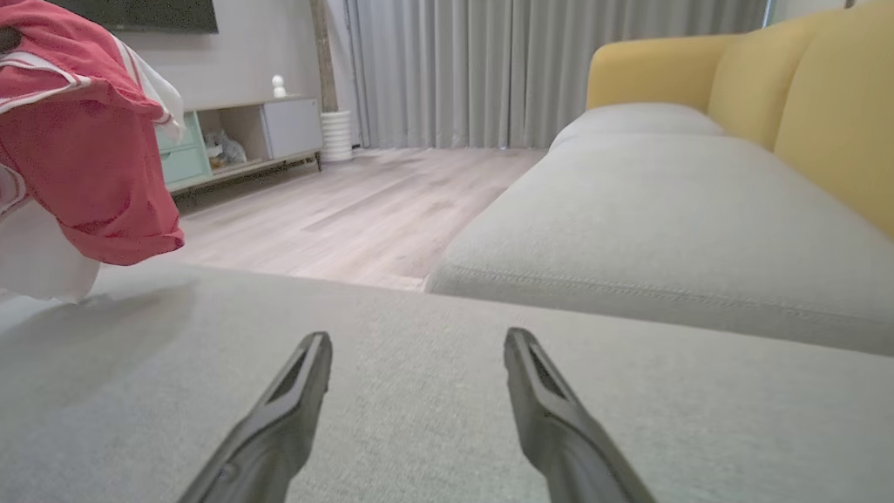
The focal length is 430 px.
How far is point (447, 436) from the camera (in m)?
0.209
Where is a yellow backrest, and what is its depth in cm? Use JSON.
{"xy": [881, 108], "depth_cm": 63.8}
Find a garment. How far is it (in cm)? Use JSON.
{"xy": [62, 144], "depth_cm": 30.0}
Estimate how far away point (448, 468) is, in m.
0.192
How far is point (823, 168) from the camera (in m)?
0.811
